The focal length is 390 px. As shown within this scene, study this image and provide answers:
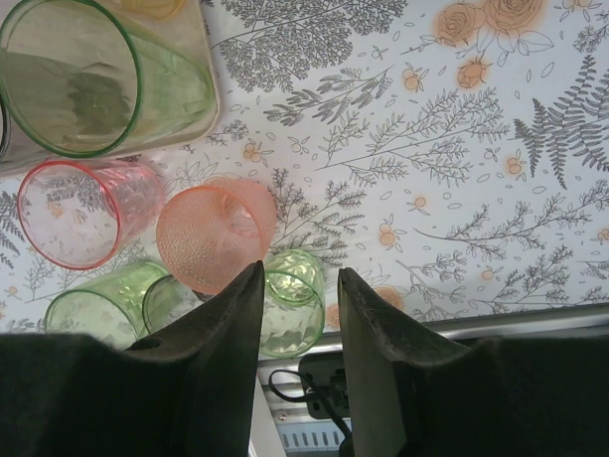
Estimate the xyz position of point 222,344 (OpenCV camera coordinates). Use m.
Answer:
(-0.016, 0.023, 0.076)

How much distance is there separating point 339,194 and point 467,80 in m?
0.14

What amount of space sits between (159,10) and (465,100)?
0.26 metres

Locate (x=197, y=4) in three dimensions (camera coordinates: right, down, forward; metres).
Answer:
(-0.086, -0.180, 0.309)

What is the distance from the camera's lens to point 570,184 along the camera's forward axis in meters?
0.31

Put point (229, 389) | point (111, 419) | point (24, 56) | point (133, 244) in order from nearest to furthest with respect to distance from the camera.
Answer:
point (111, 419) → point (229, 389) → point (24, 56) → point (133, 244)

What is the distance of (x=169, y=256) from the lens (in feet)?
0.92

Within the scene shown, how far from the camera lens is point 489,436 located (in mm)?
35

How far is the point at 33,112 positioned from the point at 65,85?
0.122 ft

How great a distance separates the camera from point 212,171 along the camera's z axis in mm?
354

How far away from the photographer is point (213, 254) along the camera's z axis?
321 millimetres

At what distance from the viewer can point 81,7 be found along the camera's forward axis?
0.20 m

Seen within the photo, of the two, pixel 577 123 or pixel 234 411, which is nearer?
pixel 234 411

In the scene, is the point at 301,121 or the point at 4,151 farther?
the point at 301,121

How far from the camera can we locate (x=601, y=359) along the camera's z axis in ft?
0.11

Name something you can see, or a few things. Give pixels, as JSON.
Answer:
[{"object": "pink glass", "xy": [71, 213]}]

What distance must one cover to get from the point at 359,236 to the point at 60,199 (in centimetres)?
29.1

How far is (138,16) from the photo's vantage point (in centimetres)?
31.6
